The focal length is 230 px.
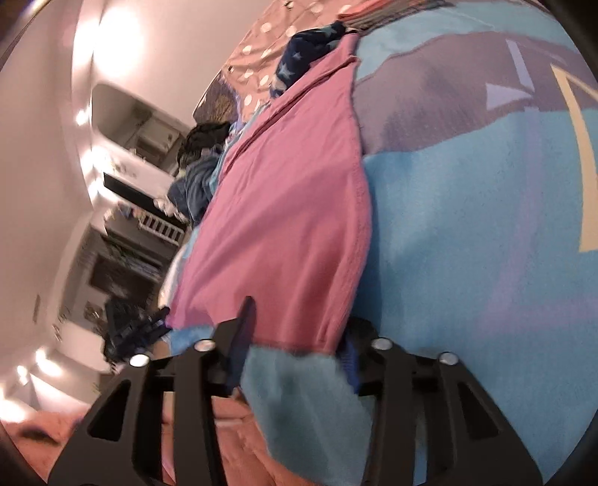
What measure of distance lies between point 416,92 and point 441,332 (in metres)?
0.163

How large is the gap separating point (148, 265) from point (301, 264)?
18.485ft

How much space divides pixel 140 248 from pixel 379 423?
5063mm

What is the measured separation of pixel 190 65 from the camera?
1170mm

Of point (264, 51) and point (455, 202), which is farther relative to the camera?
point (264, 51)

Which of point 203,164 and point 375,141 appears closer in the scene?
point 375,141

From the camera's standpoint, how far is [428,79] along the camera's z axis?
0.408 ft

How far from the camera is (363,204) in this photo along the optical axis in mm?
119

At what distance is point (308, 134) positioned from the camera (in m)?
0.220

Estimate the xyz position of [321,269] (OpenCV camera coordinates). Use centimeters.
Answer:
(1.2, 1.3, 11.4)

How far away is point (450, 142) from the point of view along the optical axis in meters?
0.096

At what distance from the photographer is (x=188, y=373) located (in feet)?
0.190

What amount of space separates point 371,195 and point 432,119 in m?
0.068

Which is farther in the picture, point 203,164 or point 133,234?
point 133,234

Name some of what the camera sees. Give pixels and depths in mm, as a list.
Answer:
- bedspread [467,224]: 77 mm

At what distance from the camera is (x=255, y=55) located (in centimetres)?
96.8

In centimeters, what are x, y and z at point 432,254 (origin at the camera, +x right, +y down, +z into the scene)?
(5.8, 0.5, 8.6)

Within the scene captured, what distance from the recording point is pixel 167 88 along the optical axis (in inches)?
54.22
